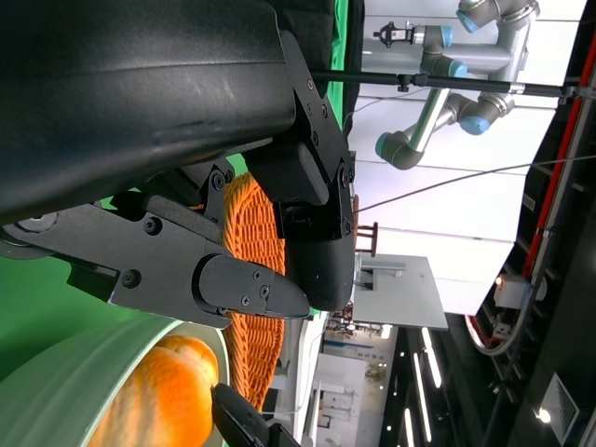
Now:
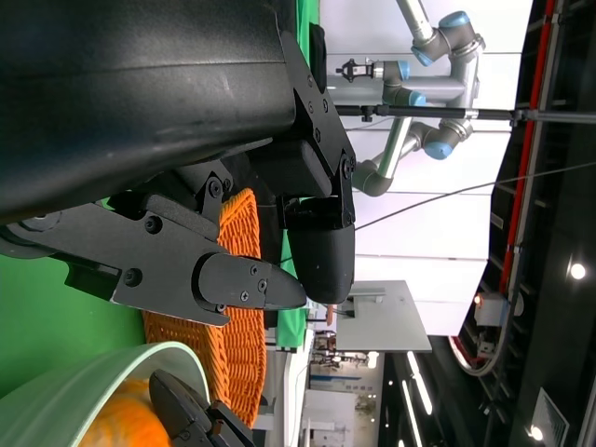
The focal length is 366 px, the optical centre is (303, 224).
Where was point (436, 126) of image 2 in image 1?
[475, 99]
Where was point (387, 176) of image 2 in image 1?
[418, 149]
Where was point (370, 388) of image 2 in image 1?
[381, 357]
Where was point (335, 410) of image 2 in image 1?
[346, 374]
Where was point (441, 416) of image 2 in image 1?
[450, 390]
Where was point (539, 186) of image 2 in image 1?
[579, 169]
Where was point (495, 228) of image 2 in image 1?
[526, 210]
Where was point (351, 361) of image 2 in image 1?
[365, 330]
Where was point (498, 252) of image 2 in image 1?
[526, 235]
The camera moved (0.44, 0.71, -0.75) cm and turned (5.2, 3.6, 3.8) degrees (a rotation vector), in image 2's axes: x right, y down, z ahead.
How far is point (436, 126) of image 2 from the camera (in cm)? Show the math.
Match in image 1: (475, 99)
Lens distortion: small
Without the rotation = (475, 99) rotated by (-5.2, -3.6, -3.8) degrees = (436, 128)
Disparity in y = 128 - 126 = 2 px, too small to triangulate
Depth ≈ 175.0 cm
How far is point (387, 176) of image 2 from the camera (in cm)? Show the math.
Match in image 1: (418, 149)
Lens distortion: small
Without the rotation = (418, 149) rotated by (-5.2, -3.6, -3.8) degrees = (388, 178)
Disparity in y = 178 - 176 = 2 px, too small to triangulate
Depth ≈ 155.1 cm
